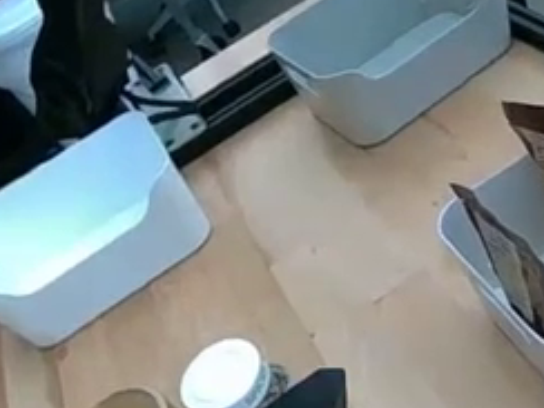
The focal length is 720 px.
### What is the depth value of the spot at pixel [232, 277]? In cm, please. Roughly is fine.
59

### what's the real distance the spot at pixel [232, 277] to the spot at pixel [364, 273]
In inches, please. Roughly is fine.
5

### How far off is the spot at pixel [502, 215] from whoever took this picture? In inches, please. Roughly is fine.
17

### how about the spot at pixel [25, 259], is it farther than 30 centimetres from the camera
Yes

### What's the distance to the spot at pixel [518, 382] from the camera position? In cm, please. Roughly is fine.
40

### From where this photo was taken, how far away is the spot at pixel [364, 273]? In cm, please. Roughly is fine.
52

